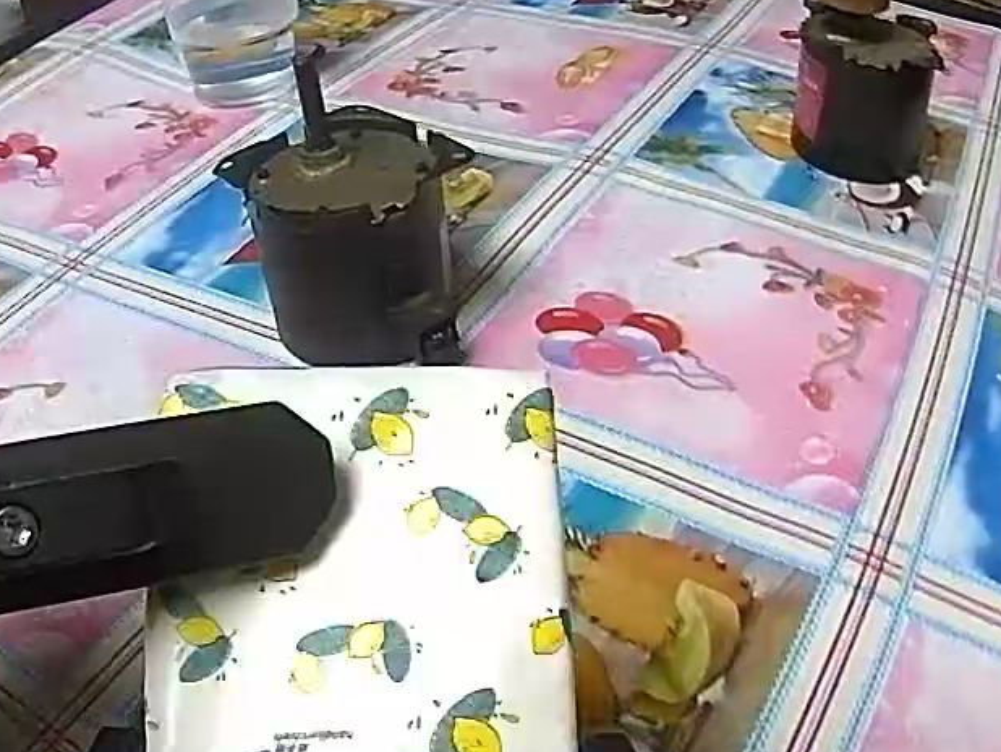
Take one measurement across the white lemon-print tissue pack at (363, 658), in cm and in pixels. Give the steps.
Physical size ≈ 5.0 cm
Endpoints: (146, 668), (568, 650)
Size in the image = √((568 - 146)² + (668 - 650)²) = 422 px
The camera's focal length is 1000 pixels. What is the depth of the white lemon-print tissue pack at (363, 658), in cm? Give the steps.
Distance from the camera = focal length × physical size / size in the image = 1000 × 5.0 / 422 = 11.8 cm
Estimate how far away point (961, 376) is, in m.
0.274
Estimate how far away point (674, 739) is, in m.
0.209
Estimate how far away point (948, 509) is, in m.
0.240
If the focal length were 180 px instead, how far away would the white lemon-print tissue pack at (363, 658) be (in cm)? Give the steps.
Distance from the camera = focal length × physical size / size in the image = 180 × 5.0 / 422 = 2.1 cm
